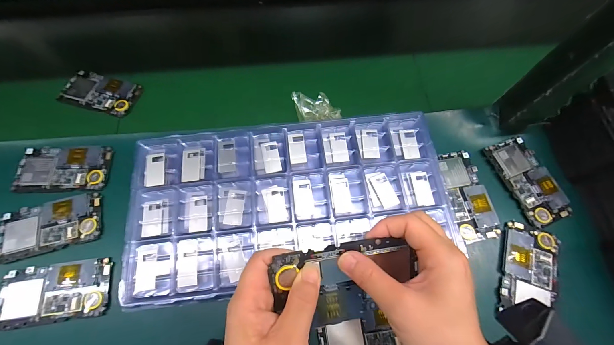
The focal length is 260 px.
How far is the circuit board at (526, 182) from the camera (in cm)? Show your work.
Endpoints: (502, 141), (556, 221)
Physical size ≈ 13.6 cm
Size in pixels = √((556 − 502)² + (221 − 141)²) = 97 px
Distance from the camera = focal length × physical size ÷ size in pixels = 260 × 13.6 ÷ 97 = 36.5 cm
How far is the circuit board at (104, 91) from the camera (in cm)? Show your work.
Endpoints: (65, 84), (135, 103)
Physical size ≈ 12.1 cm
Size in pixels = √((135 − 65)² + (103 − 84)²) = 73 px
Distance from the camera = focal length × physical size ÷ size in pixels = 260 × 12.1 ÷ 73 = 43.1 cm
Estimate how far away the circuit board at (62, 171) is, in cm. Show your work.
Endpoints: (16, 170), (110, 167)
Physical size ≈ 13.5 cm
Size in pixels = √((110 − 16)² + (170 − 167)²) = 94 px
Distance from the camera = focal length × physical size ÷ size in pixels = 260 × 13.5 ÷ 94 = 37.3 cm
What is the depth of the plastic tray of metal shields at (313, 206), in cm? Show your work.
Endpoints: (125, 225), (444, 186)
Physical size ≈ 41.7 cm
Size in pixels = √((444 − 125)² + (225 − 186)²) = 321 px
Distance from the camera = focal length × physical size ÷ size in pixels = 260 × 41.7 ÷ 321 = 33.8 cm
